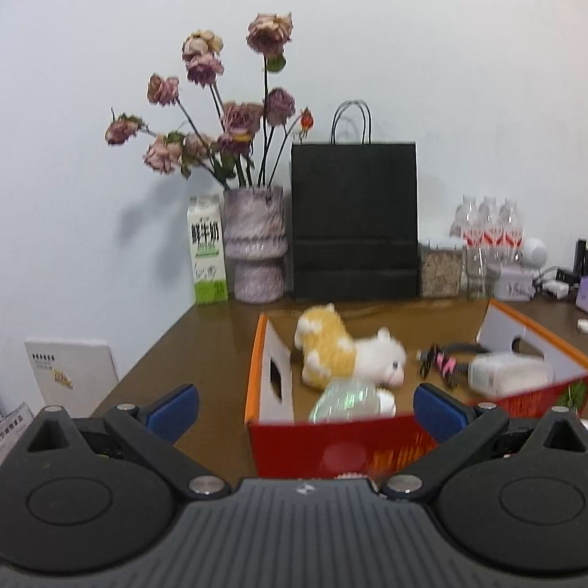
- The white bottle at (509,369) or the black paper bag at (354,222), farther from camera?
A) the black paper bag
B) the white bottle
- A) the black paper bag
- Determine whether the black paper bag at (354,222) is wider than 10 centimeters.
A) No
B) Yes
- B) Yes
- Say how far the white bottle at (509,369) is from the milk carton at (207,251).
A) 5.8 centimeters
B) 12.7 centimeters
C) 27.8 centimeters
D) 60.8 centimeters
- D) 60.8 centimeters
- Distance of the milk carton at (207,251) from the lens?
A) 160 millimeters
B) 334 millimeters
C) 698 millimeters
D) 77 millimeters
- C) 698 millimeters
